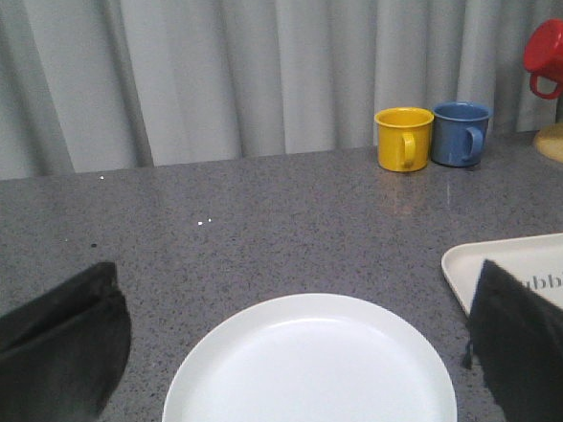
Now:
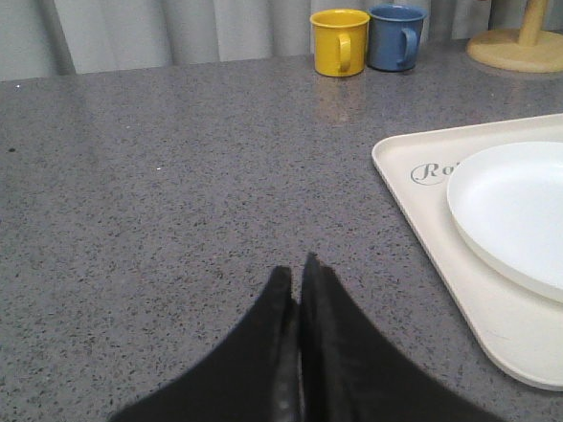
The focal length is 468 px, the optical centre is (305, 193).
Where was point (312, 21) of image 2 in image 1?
[376, 120]
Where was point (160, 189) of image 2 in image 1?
[229, 294]
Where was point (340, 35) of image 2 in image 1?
[404, 134]
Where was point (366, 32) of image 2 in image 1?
[430, 129]
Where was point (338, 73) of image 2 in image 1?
[402, 168]
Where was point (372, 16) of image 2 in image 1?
[436, 116]
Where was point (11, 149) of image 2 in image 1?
[93, 244]
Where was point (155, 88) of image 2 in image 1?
[225, 181]
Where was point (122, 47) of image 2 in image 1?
[197, 142]
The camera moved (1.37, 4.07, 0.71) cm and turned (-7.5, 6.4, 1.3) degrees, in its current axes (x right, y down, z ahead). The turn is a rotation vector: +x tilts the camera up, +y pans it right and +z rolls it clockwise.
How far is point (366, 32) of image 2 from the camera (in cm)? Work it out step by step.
In image 1: (430, 129)
Lens distortion: small
Without the rotation = (430, 129) rotated by (7.5, -6.4, -1.3) degrees = (376, 65)
Parallax in y = 65 - 32 = 33 px
Pixels from centre = 65 - 193 = -128 px
Depth = (focal length × move down - pixels from centre × move ahead) / parallax = (468 × 4.07 - (-128) × 0.71) / 33 = (1904.76 - (-90.88)) / 33 = 1995.64 / 33 = 60.5 cm
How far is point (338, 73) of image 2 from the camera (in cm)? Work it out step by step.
In image 1: (402, 168)
Lens distortion: small
Without the rotation = (402, 168) rotated by (7.5, -6.4, -1.3) degrees = (348, 105)
Parallax in y = 105 - 73 = 32 px
Pixels from centre = 105 - 193 = -88 px
Depth = (focal length × move down - pixels from centre × move ahead) / parallax = (468 × 4.07 - (-88) × 0.71) / 32 = (1904.76 - (-62.48)) / 32 = 1967.24 / 32 = 61.5 cm
